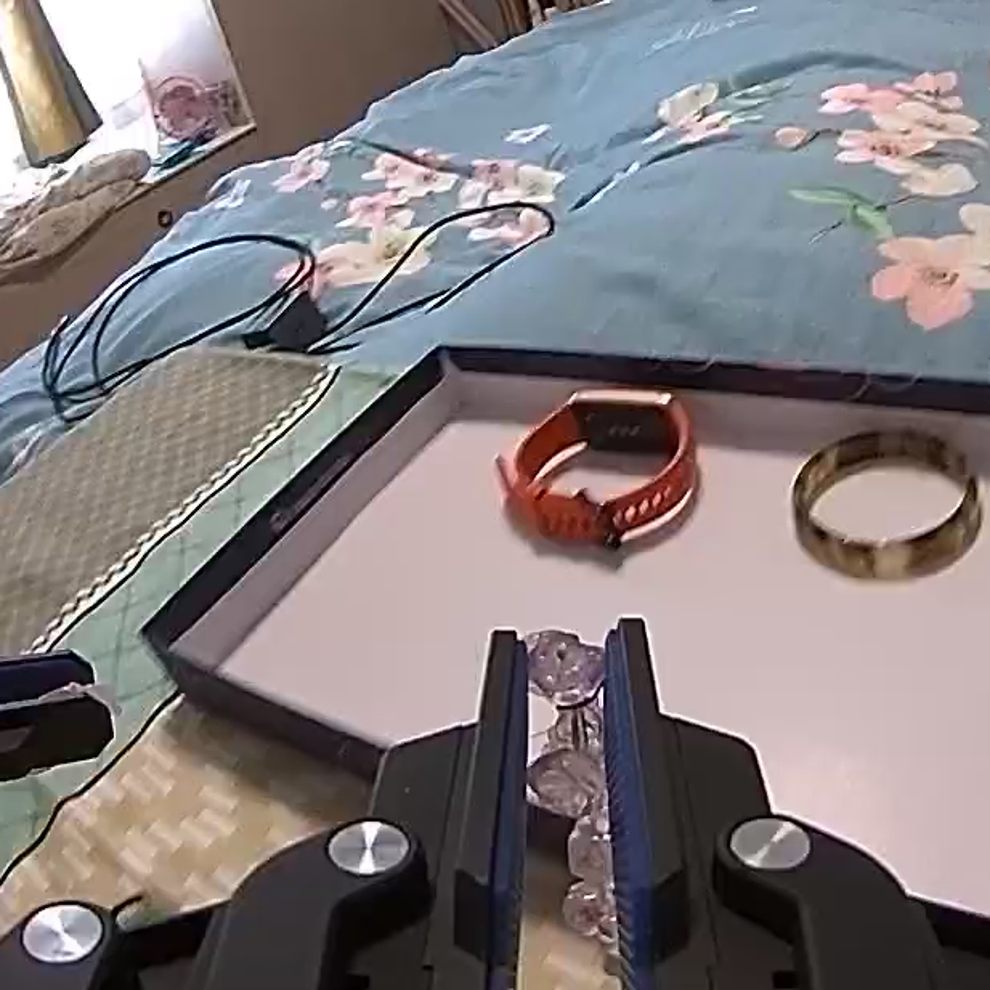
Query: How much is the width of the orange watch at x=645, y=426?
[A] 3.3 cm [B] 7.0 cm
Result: [B]
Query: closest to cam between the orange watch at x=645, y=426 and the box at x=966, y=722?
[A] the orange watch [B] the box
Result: [B]
